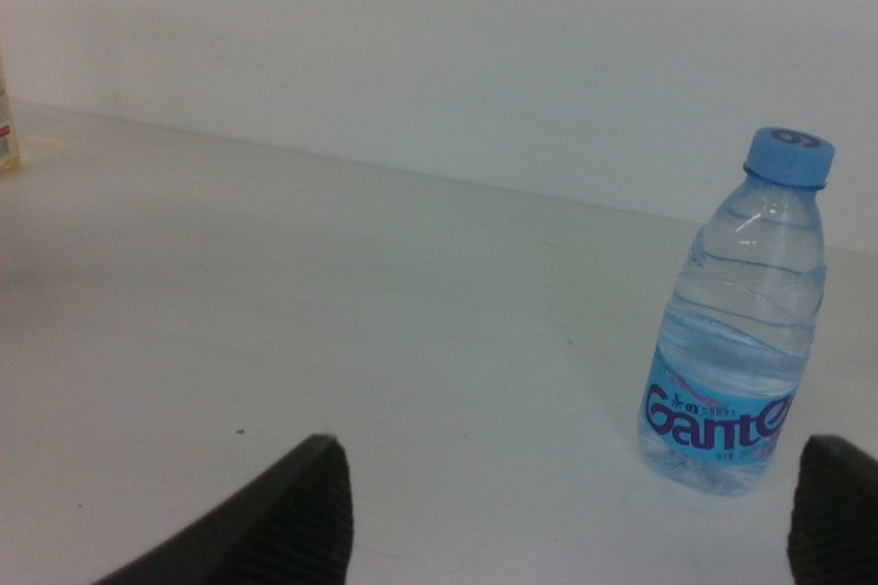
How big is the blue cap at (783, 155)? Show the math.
Actual size ≈ 3.0 cm
Edge pixels: (750, 146), (828, 168)
Size in pixels = √((828 - 750)² + (168 - 146)²) = 81 px
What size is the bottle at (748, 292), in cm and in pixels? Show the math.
Actual size ≈ 16.4 cm
Edge pixels: (693, 486), (794, 131)
Size in pixels = √((794 - 693)² + (486 - 131)²) = 369 px
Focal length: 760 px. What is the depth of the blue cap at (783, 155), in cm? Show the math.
Depth = focal length · actual size / size in pixels = 760 · 3.0 / 81 = 28.1 cm
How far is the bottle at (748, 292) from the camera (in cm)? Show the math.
Depth = focal length · actual size / size in pixels = 760 · 16.4 / 369 = 33.8 cm
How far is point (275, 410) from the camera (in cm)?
36.7
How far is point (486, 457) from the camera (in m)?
0.358
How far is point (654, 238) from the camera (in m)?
0.609
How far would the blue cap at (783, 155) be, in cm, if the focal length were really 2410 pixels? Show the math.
Depth = focal length · actual size / size in pixels = 2410 · 3.0 / 81 = 89.3 cm
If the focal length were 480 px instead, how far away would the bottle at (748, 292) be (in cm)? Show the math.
Depth = focal length · actual size / size in pixels = 480 · 16.4 / 369 = 21.3 cm
